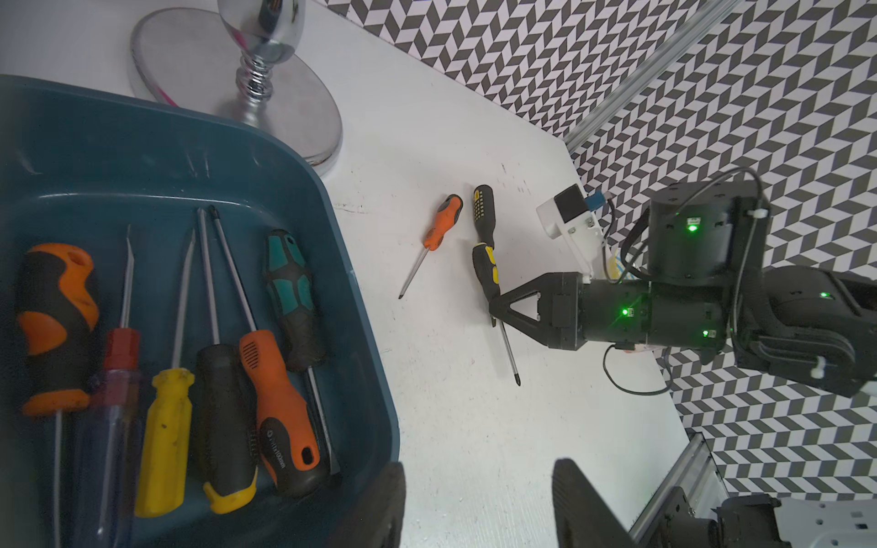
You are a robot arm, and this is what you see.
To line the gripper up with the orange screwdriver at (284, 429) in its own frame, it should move 10.6 centimetres left and 6.3 centimetres down.
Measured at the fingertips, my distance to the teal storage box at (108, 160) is 25.6 centimetres.
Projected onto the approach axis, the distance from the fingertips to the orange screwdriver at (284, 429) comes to 6.6 centimetres.
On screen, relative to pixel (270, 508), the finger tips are higher.
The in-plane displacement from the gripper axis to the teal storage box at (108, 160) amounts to 20.8 centimetres left and 7.1 centimetres up.
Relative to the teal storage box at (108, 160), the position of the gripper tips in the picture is lower.
